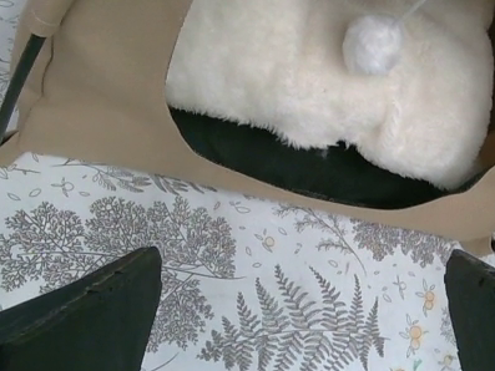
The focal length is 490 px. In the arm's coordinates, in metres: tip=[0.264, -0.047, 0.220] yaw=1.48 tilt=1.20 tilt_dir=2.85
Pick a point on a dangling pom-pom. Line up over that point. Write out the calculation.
Dangling pom-pom: pixel (372, 42)
Going straight down, the gripper lands at: (159, 300)
Offset right in the image ~ 0.085 m
Offset up in the image ~ 0.147 m
Image right, in the arm's axes = (cos(yaw), sin(yaw)) = (cos(1.48), sin(1.48)) = (0.091, 0.996)
Image up, in the arm's axes = (-sin(yaw), cos(yaw)) = (-0.996, 0.091)
Move = offset right * image right + offset up * image up = 0.085 * (0.091, 0.996) + 0.147 * (-0.996, 0.091) = (-0.139, 0.098) m
New position = tip + move = (0.264, -0.047) + (-0.139, 0.098) = (0.125, 0.051) m
Length of the move = sqrt((-0.139)**2 + 0.098**2) = 0.170 m
Lined up before the move (within 0.02 m)? 0.170 >= 0.02, so no
